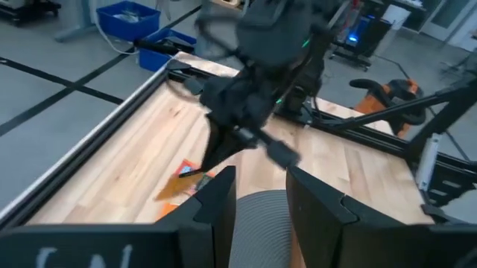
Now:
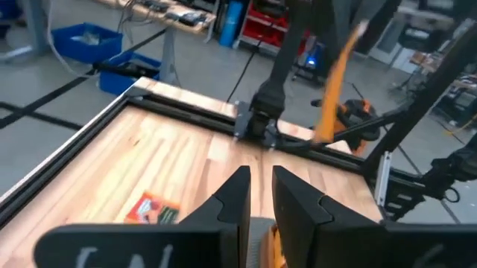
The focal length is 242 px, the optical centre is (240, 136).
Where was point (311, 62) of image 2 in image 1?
[353, 38]
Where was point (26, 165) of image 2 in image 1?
[78, 134]
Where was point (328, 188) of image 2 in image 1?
[365, 169]
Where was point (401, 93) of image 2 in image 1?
[456, 74]
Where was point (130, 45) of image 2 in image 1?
[168, 22]
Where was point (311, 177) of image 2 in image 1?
[347, 156]
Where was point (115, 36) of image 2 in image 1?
[153, 14]
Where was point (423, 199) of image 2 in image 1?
[473, 188]
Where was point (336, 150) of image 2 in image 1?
[376, 130]
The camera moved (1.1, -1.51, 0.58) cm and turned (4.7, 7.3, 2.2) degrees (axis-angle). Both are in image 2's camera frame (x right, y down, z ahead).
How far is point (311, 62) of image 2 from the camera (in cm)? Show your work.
Same point in image 1: (353, 38)
Lens distortion: small
Without the rotation = (353, 38) rotated by (-4.7, -7.3, -2.2) degrees = (312, 61)
Disparity in x = 312 − 311 = 1 px, too small to triangulate
Estimated depth ≈ 408.2 cm
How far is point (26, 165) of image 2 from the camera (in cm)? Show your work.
Same point in image 1: (78, 134)
Lens distortion: small
Without the rotation = (78, 134) rotated by (-4.7, -7.3, -2.2) degrees = (29, 162)
Disparity in x = 29 − 26 = 3 px, too small to triangulate
Estimated depth ≈ 134.1 cm
